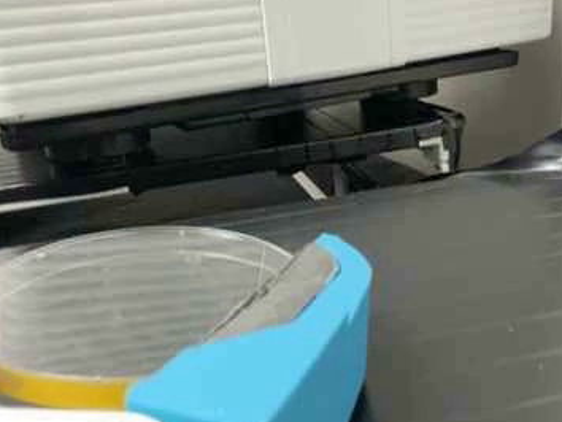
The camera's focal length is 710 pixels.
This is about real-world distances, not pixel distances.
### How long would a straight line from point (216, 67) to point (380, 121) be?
About 13.1cm.

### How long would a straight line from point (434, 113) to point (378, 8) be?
About 8.9cm.

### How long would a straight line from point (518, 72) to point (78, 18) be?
About 29.7cm.

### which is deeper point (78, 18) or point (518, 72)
Point (518, 72).

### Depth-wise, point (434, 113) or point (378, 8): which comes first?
Point (378, 8).

